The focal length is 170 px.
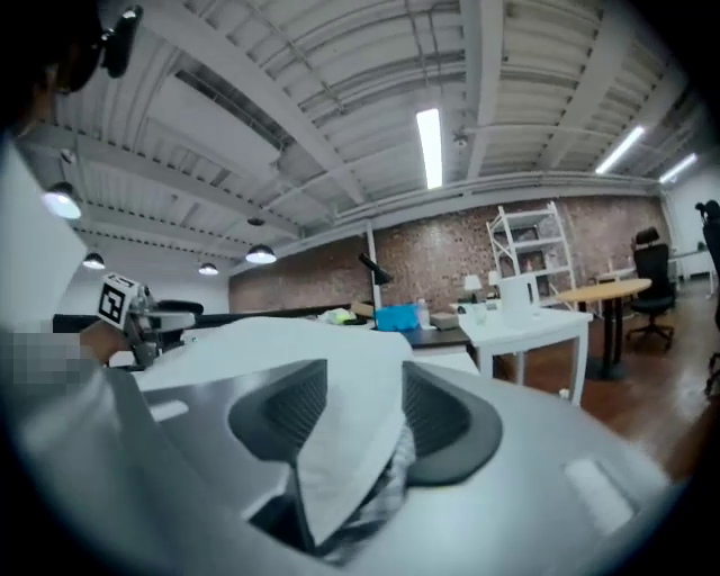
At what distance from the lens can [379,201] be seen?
8.913 feet

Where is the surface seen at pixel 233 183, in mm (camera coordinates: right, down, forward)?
(-2101, -1566, 2142)

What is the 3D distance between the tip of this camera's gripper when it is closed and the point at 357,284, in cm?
325.3

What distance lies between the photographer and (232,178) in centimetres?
202.1

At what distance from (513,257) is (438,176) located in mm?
1423

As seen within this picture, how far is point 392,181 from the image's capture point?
2717mm

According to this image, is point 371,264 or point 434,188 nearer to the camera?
point 371,264

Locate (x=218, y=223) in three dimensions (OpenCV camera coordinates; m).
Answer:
(-3.308, -1.309, 3.103)

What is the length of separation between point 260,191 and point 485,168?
3925mm

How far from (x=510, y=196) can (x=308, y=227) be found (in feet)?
14.305

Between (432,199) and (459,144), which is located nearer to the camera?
(459,144)

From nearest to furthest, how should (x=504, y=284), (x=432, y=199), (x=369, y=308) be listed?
(x=504, y=284)
(x=369, y=308)
(x=432, y=199)

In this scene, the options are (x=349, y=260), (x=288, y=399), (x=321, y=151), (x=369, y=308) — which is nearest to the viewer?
(x=288, y=399)

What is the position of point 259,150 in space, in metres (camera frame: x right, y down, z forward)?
(-1.123, -1.412, 1.402)

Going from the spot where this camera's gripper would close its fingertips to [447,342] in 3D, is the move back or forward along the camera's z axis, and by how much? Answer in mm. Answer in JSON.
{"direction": "forward", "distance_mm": 580}

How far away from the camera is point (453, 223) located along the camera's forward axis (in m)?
2.702

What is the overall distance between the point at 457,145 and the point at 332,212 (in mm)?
2383

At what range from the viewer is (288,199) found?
2895 mm

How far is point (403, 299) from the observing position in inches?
116.44

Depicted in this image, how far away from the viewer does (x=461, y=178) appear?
2412 millimetres

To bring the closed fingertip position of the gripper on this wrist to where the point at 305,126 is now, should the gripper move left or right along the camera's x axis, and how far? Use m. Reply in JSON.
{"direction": "left", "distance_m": 0.607}

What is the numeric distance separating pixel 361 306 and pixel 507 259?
2591 mm

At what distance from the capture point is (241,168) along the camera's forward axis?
1.609 m

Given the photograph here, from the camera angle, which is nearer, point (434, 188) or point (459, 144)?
point (459, 144)

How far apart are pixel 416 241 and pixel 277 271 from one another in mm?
3654

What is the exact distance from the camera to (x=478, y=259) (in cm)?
249.0

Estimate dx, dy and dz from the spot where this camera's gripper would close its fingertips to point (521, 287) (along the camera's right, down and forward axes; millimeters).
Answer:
(744, -19, 512)
